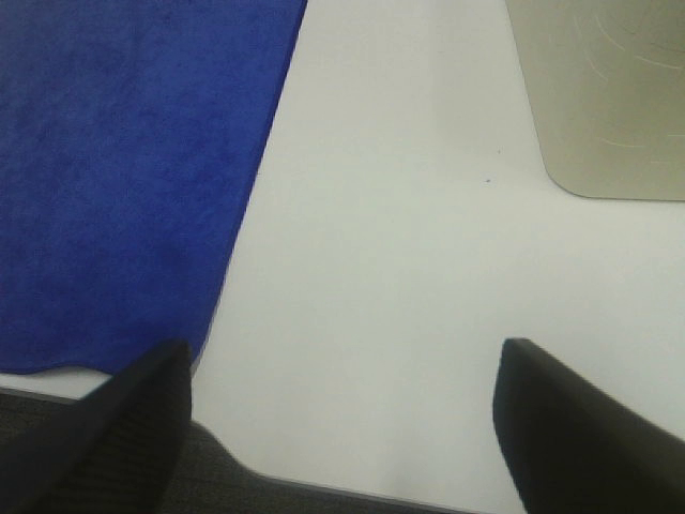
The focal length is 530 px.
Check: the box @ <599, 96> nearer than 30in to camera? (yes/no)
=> Yes.
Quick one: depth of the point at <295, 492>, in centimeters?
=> I'd say 30.1cm.
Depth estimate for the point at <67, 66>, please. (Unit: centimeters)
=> It's about 50.1cm away.
